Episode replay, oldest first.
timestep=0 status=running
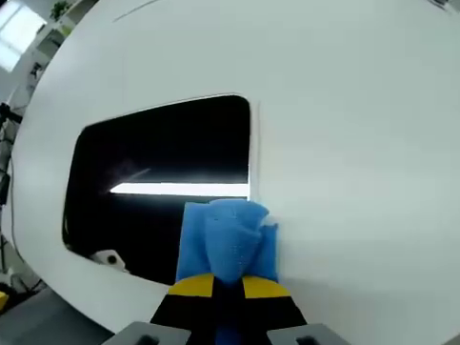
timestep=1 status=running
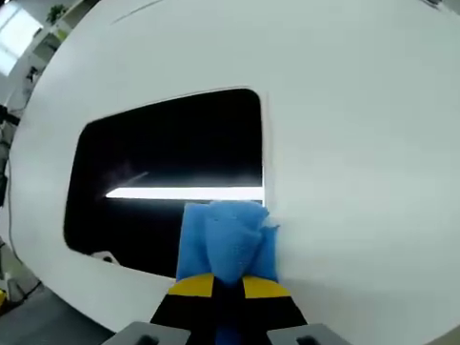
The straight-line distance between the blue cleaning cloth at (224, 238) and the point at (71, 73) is 48.7 centimetres.
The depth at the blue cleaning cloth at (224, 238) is 9.8 centimetres.
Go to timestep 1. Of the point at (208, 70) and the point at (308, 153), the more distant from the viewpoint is the point at (208, 70).
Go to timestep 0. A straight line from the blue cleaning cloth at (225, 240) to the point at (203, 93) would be 13.7 centimetres long.
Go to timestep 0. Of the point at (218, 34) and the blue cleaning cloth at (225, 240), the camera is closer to the blue cleaning cloth at (225, 240).
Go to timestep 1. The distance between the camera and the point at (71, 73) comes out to 30.7 centimetres.
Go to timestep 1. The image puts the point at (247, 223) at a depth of 10.1 centimetres.
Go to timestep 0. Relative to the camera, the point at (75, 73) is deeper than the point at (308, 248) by 17.5 centimetres.
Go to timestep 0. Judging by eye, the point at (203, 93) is 17.9 centimetres from the camera.
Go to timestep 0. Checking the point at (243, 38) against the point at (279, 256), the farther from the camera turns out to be the point at (243, 38).
